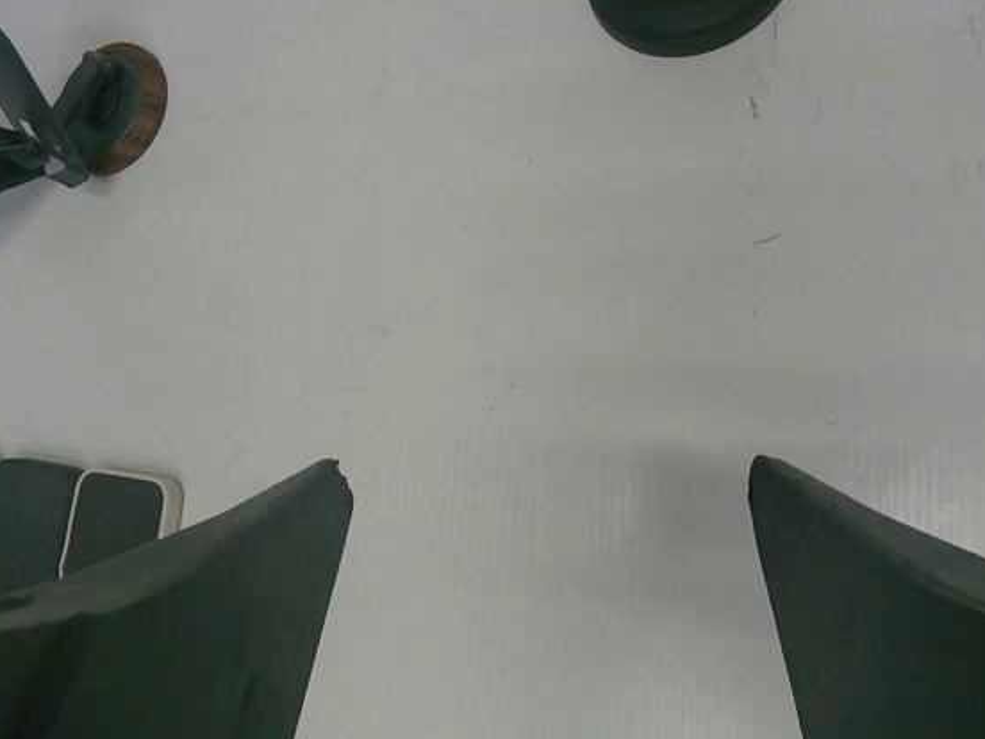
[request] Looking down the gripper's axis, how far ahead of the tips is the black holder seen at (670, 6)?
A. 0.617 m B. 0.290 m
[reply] B
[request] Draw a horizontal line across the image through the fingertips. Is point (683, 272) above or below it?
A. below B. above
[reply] B
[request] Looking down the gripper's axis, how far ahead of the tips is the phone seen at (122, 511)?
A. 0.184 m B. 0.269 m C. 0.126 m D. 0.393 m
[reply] C
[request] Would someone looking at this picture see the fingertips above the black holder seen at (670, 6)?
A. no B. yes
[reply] A
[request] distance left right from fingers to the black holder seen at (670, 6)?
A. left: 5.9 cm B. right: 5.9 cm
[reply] B
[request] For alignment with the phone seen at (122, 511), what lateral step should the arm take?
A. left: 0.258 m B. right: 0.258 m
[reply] A
